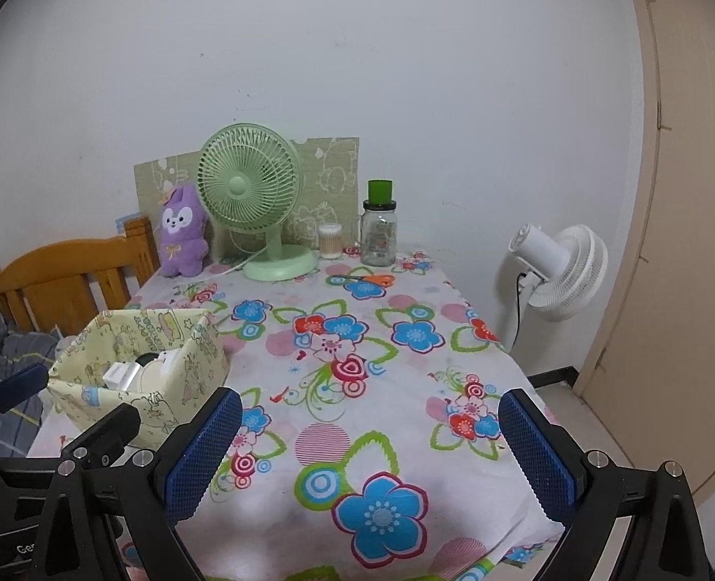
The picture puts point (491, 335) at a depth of 46.5cm.
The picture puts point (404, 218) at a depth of 80.5cm.
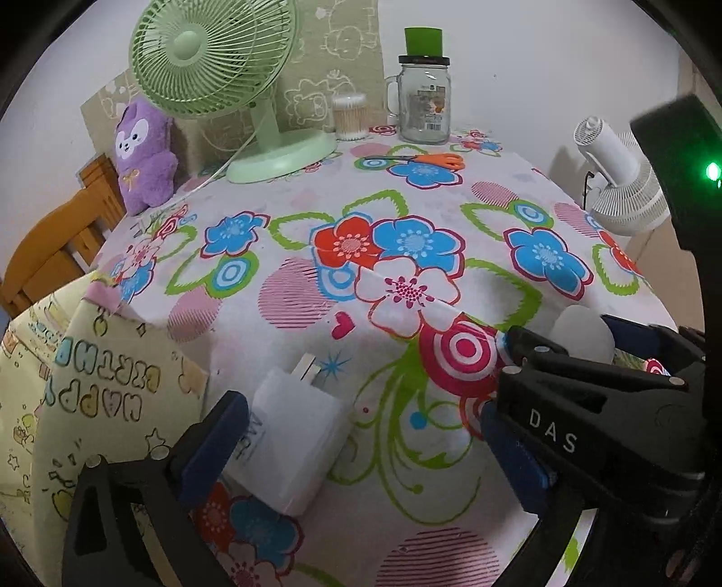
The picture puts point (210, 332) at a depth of 17.3cm.
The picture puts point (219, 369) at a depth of 15.4cm.
